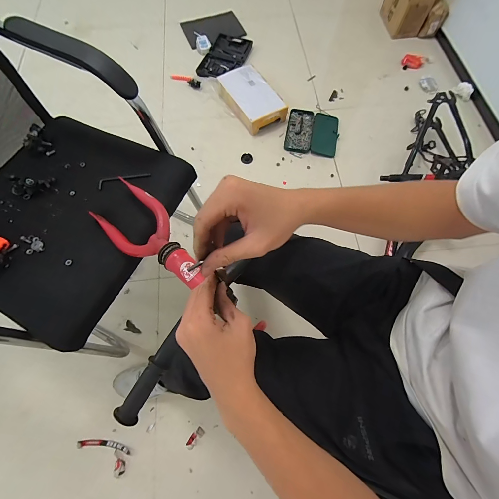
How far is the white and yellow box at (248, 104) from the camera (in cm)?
125.9
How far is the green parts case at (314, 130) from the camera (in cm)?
126.0
